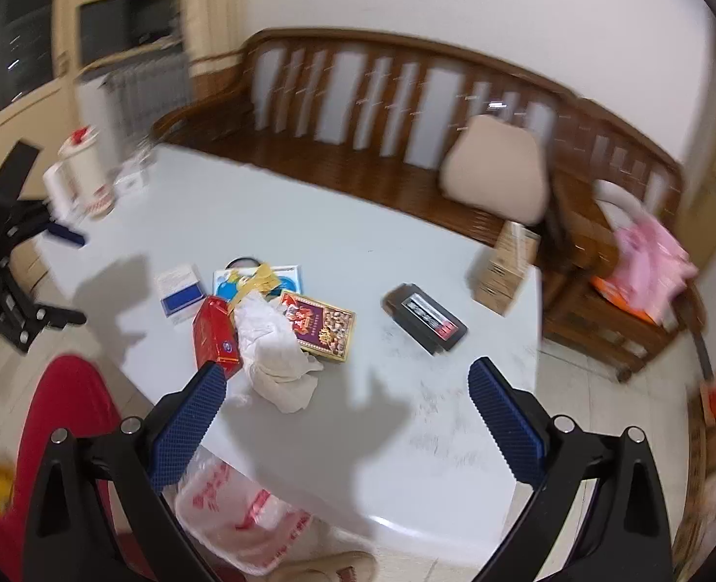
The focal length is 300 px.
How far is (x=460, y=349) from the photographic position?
0.366m

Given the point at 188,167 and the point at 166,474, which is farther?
the point at 188,167

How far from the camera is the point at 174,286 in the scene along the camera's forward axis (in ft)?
1.162

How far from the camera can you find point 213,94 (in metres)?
1.160

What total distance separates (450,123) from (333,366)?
4.007ft

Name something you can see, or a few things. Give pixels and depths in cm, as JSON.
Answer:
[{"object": "beige cushion", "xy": [495, 171], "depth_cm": 96.4}, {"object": "flat purple-and-gold snack box", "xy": [322, 327], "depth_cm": 32.8}, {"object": "slatted brown wooden bench", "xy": [349, 127], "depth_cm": 127.8}, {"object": "black flat pack", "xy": [425, 317], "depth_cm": 36.3}, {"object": "crumpled white tissue wad", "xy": [276, 356], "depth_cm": 29.7}]

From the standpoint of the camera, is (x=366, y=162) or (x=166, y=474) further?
(x=366, y=162)

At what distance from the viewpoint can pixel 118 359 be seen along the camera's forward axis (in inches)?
11.44

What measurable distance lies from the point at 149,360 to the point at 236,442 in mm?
155

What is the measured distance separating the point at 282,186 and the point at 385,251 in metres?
0.273

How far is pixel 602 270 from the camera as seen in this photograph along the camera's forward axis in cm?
61.8

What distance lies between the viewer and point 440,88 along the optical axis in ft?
3.523

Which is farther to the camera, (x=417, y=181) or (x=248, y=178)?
(x=417, y=181)

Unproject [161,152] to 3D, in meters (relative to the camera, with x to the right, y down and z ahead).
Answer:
(-0.584, -0.407, 0.683)

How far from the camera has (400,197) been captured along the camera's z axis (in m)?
1.067

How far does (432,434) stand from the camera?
0.289m

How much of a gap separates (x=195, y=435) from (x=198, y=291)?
0.320 metres

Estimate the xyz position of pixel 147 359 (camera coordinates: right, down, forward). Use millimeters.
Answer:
(-262, 88, 300)
